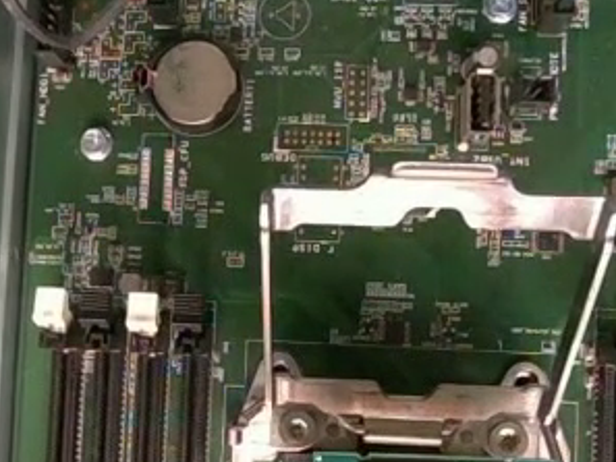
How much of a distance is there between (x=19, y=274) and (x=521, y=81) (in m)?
0.12

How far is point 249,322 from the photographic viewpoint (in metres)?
0.19

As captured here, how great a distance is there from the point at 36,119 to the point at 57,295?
0.05 meters

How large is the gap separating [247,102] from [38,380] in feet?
0.27

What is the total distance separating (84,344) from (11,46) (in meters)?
0.07

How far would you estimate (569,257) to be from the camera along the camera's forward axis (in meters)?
0.19

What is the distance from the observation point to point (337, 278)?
191 millimetres

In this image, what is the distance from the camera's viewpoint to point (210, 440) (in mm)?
185

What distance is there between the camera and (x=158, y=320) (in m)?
0.18

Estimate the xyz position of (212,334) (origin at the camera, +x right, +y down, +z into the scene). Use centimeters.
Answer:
(-2.2, 2.4, 18.8)

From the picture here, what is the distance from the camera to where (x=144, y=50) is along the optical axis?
0.649ft

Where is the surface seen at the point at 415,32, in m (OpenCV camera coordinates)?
(0.025, -0.047, 0.198)

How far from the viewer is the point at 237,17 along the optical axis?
199mm

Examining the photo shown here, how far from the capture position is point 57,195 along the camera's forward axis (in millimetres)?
194

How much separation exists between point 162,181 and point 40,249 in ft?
0.11

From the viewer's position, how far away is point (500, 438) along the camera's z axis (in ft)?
0.57

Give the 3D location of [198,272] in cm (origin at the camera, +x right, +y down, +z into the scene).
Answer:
(-2.6, 1.0, 19.1)

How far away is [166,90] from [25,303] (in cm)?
6.0
